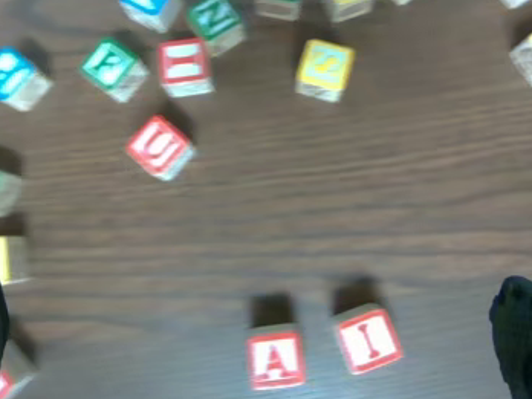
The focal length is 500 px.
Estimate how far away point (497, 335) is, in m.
0.093
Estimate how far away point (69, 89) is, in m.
0.367
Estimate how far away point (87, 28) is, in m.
0.376
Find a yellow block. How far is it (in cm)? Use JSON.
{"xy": [327, 57], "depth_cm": 32.6}
